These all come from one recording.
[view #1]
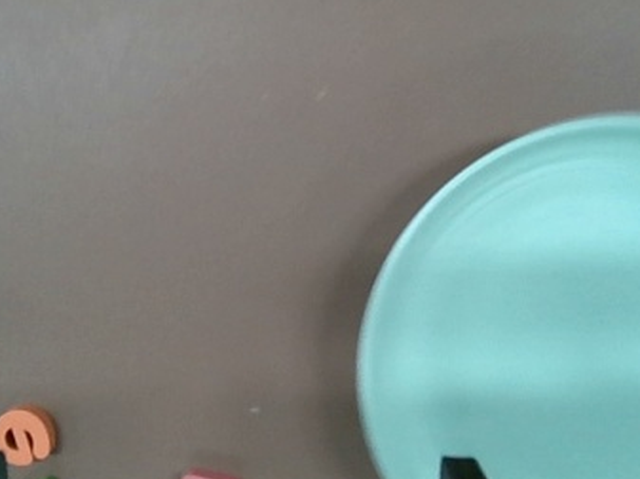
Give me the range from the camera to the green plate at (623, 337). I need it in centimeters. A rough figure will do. 31
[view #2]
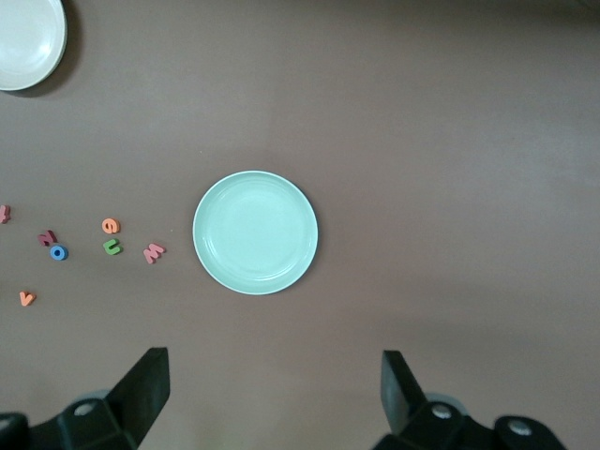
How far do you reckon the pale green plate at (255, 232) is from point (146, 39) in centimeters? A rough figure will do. 35
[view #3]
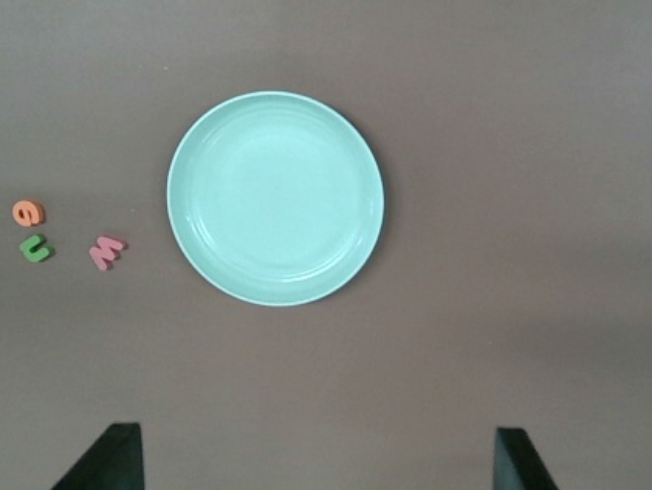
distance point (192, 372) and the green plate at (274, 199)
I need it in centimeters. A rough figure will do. 21
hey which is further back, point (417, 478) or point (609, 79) point (417, 478)
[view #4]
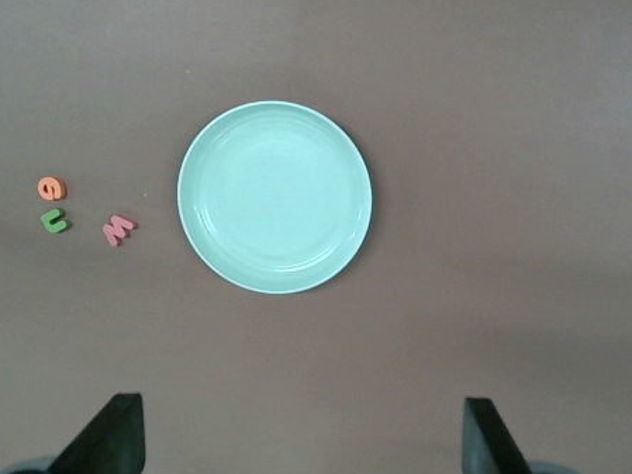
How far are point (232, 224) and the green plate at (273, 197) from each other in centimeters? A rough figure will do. 5
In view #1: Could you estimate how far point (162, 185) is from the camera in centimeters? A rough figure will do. 31
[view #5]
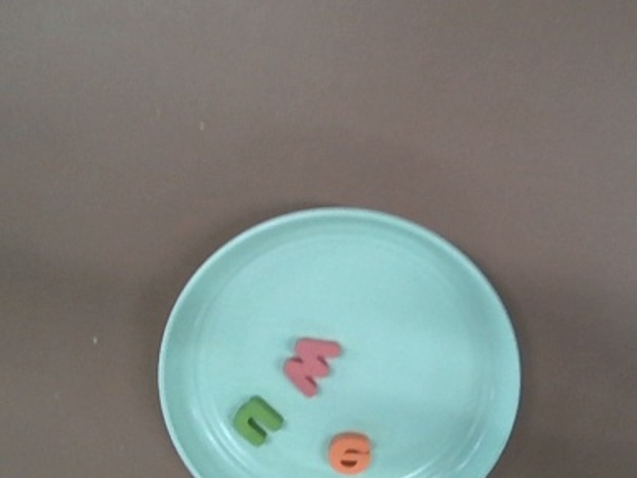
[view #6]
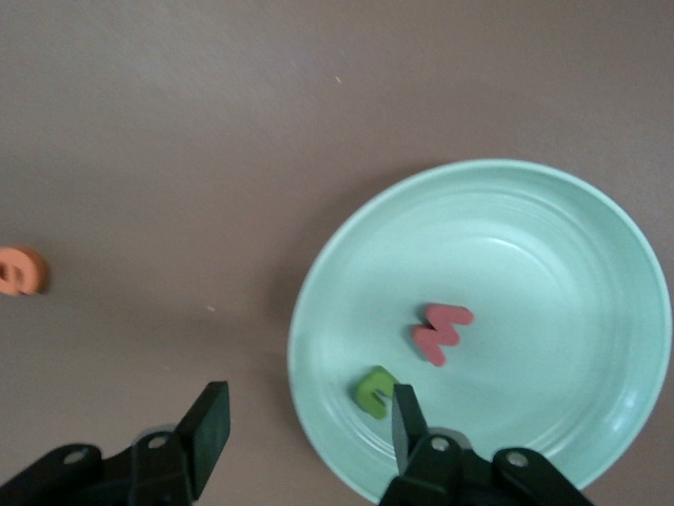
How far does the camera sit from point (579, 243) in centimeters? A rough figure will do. 21
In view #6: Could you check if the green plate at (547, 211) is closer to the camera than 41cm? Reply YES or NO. YES
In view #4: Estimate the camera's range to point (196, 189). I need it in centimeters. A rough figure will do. 57
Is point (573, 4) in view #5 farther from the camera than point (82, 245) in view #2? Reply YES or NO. NO
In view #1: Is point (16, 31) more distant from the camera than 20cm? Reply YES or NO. YES
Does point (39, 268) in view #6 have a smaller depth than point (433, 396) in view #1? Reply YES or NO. YES
